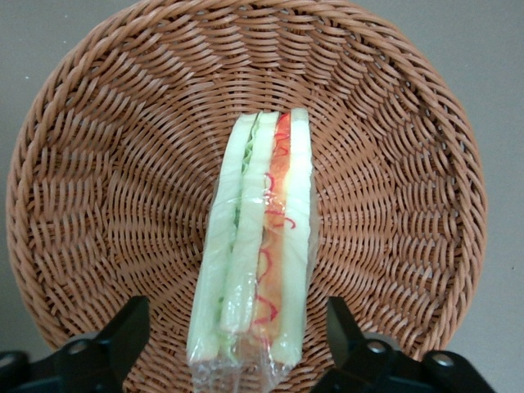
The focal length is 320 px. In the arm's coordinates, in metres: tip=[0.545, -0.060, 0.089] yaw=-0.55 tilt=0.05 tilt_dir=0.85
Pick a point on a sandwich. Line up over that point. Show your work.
Sandwich: pixel (259, 245)
Where the gripper would land: (240, 302)
Offset right in the image ≈ 0.011 m
Offset up in the image ≈ 0.036 m
Image right, in the arm's axes = (cos(yaw), sin(yaw)) = (cos(-0.55), sin(-0.55)) = (0.853, -0.523)
Image up, in the arm's axes = (-sin(yaw), cos(yaw)) = (0.523, 0.853)
Move = offset right * image right + offset up * image up = 0.011 * (0.853, -0.523) + 0.036 * (0.523, 0.853) = (0.028, 0.025) m
Target = tip + move = (0.545, -0.060) + (0.028, 0.025) = (0.573, -0.035) m
Length of the move = sqrt(0.028^2 + 0.025^2) = 0.038 m
Already lined up (within 0.02 m)? 0.038 >= 0.02, so no
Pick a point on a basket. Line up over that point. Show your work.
Basket: pixel (106, 173)
Where the gripper would land: (240, 302)
Offset right in the image ≈ -0.099 m
Offset up in the image ≈ 0.066 m
Image right, in the arm's axes = (cos(yaw), sin(yaw)) = (cos(-0.55), sin(-0.55)) = (0.853, -0.523)
Image up, in the arm's axes = (-sin(yaw), cos(yaw)) = (0.523, 0.853)
Move = offset right * image right + offset up * image up = -0.099 * (0.853, -0.523) + 0.066 * (0.523, 0.853) = (-0.050, 0.108) m
Target = tip + move = (0.545, -0.060) + (-0.050, 0.108) = (0.495, 0.048) m
Length of the move = sqrt((-0.050)^2 + 0.108^2) = 0.119 m
Already lined up (within 0.02 m)? 0.119 >= 0.02, so no
